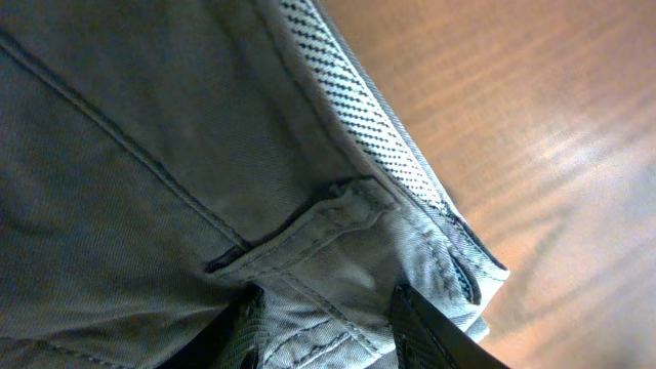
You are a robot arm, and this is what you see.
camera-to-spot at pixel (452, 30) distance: 102 mm
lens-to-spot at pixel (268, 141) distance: 90 mm
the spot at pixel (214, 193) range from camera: 90 mm
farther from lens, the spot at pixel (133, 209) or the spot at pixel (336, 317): The spot at pixel (336, 317)
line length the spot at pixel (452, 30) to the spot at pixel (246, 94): 66 mm
